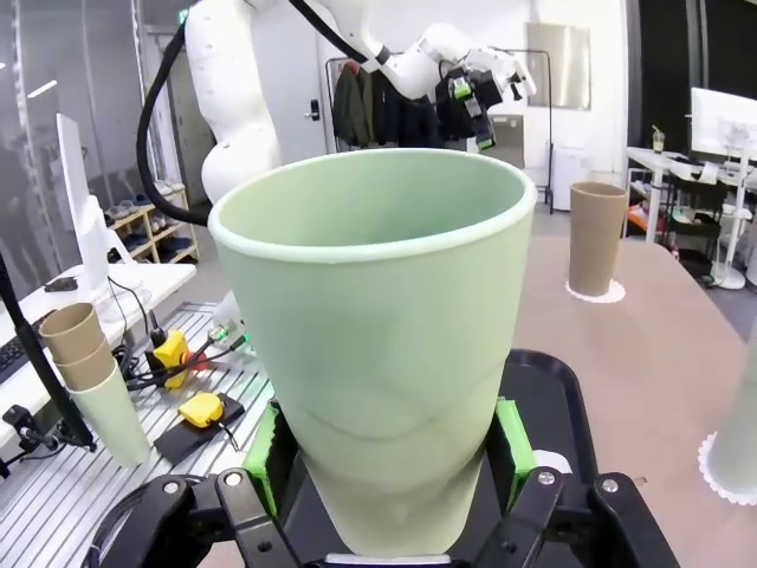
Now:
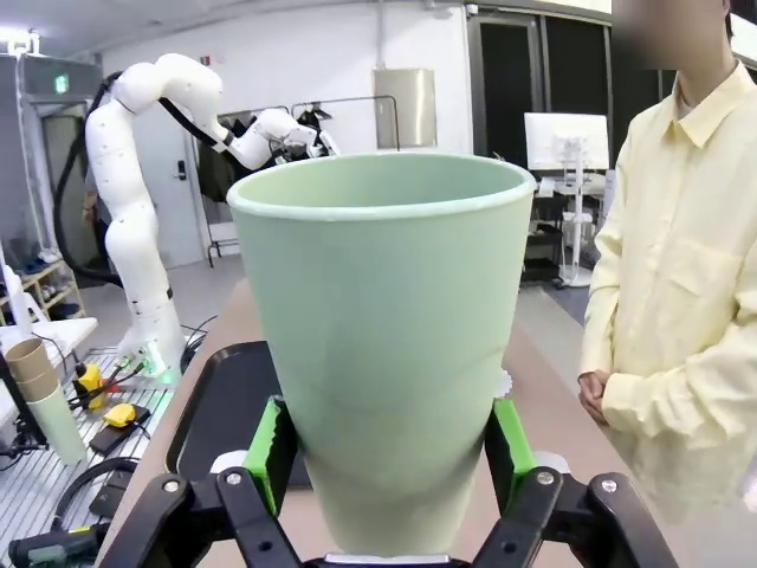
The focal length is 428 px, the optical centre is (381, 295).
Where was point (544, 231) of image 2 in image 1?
[702, 221]
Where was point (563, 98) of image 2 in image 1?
[722, 76]
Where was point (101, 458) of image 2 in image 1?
[166, 468]
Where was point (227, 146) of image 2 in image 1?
[381, 64]
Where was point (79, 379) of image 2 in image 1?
[155, 350]
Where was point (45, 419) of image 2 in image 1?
[93, 411]
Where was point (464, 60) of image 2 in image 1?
[621, 23]
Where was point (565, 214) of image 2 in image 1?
[725, 206]
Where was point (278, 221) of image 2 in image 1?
moved
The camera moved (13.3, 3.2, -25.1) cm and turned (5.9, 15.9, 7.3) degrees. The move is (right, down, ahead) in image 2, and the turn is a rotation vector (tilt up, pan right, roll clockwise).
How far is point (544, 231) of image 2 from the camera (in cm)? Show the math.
In image 1: (702, 221)
Lens distortion: too large to triangulate
Depth by eye ≈ 288.6 cm
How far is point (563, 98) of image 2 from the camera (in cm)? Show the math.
In image 1: (722, 76)
Lens distortion: too large to triangulate
Depth by eye ≈ 399.2 cm
